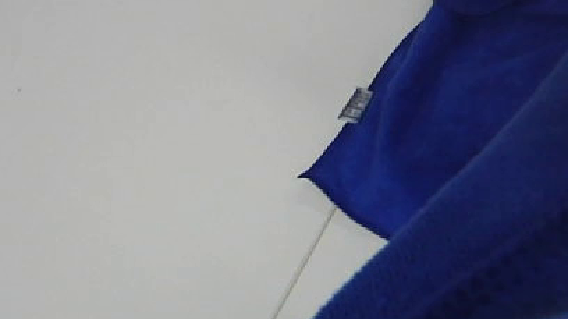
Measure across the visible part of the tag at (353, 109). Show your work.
Actual size ~ 2.8 cm
Edge pixels: (346, 121), (367, 90)
Size in the image = sqrt((367 - 346)**2 + (121 - 90)**2) = 37 px
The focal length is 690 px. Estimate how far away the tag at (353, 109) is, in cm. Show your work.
Depth = focal length * actual size / size in the image = 690 * 2.8 / 37 = 52.2 cm
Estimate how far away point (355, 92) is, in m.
0.526
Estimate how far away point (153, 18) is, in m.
0.668
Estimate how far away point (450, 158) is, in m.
0.474
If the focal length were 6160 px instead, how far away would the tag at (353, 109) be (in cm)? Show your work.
Depth = focal length * actual size / size in the image = 6160 * 2.8 / 37 = 466.2 cm
